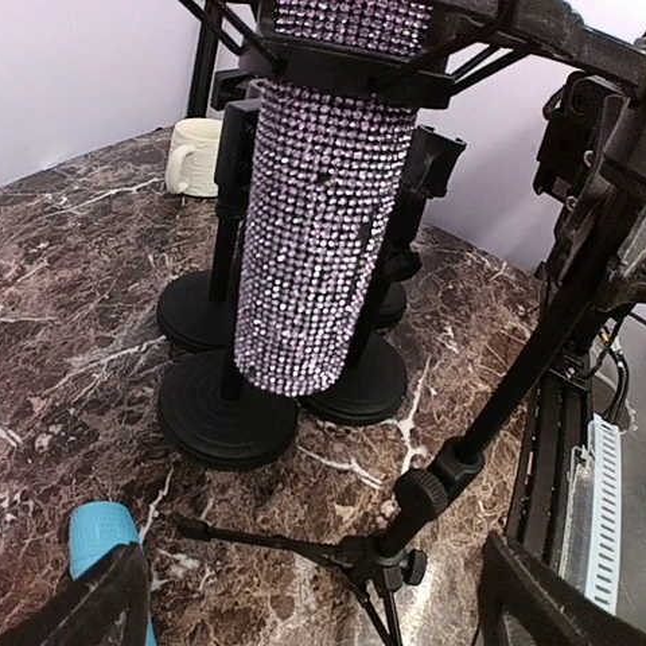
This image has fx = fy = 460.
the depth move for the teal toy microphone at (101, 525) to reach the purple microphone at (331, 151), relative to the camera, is closer
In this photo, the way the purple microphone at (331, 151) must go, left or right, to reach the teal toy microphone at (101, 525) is left.
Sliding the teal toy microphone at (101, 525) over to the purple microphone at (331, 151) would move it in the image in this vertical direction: up.
